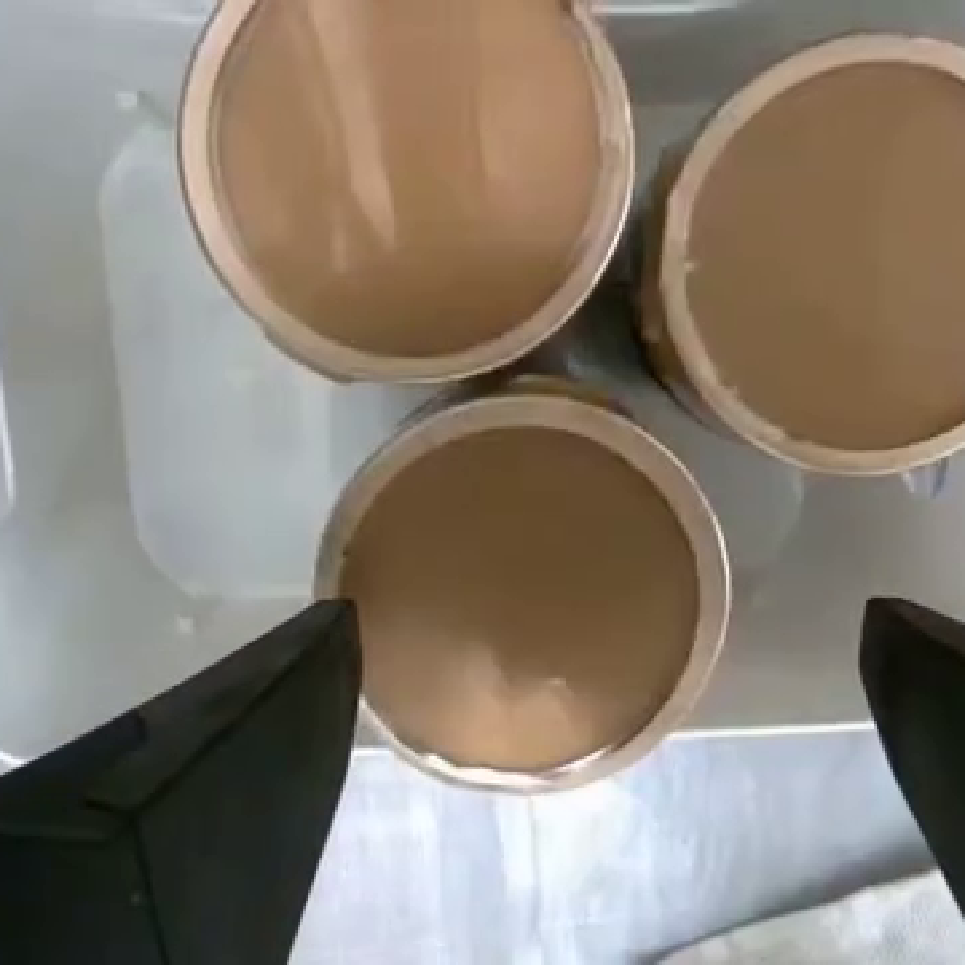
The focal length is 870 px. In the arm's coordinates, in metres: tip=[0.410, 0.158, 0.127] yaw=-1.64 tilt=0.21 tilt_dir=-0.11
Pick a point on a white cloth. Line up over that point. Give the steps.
White cloth: at (888, 926)
Where the gripper would land: (612, 600)
Offset right in the image ≈ 0.097 m
Offset up in the image ≈ -0.135 m
Image right, in the arm's axes = (cos(yaw), sin(yaw)) = (cos(-1.64), sin(-1.64)) = (-0.069, -0.998)
Image up, in the arm's axes = (-sin(yaw), cos(yaw)) = (0.998, -0.069)
Move = offset right × image right + offset up × image up = 0.097 × (-0.069, -0.998) + (-0.135) × (0.998, -0.069) = (-0.141, -0.087) m
New position = tip + move = (0.410, 0.158) + (-0.141, -0.087) = (0.269, 0.071) m
Distance to move = √((-0.141)² + (-0.087)²) = 0.166 m
Lined up to begin with (within 0.02 m)? 0.166 ≥ 0.02, so no
